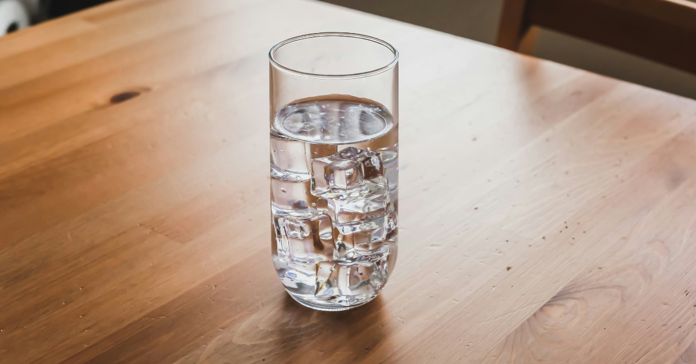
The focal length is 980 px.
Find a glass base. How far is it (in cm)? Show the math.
Position in the image: (327, 305)
Opposite edges: (287, 293), (373, 298)
Size in pixels = √((373 - 287)² + (298 - 293)²) = 86 px
Real size ≈ 5.0 cm
Distance from the camera = focal length · real size / size in pixels = 980 · 5.0 / 86 = 57.0 cm
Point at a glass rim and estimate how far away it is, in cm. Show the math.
Position in the image: (333, 76)
Opposite edges: (268, 55), (397, 57)
Size in pixels = √((397 - 268)² + (57 - 55)²) = 129 px
Real size ≈ 6.8 cm
Distance from the camera = focal length · real size / size in pixels = 980 · 6.8 / 129 = 51.7 cm
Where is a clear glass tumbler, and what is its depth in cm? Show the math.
Position in the image: (333, 166)
Opposite edges: (333, 33), (333, 308)
Size in pixels = 308 - 33 = 275 px
Real size ≈ 15.1 cm
Distance from the camera = focal length · real size / size in pixels = 980 · 15.1 / 275 = 53.8 cm
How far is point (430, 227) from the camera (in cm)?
64.5
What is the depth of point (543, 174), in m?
0.70
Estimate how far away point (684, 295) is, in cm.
58.1
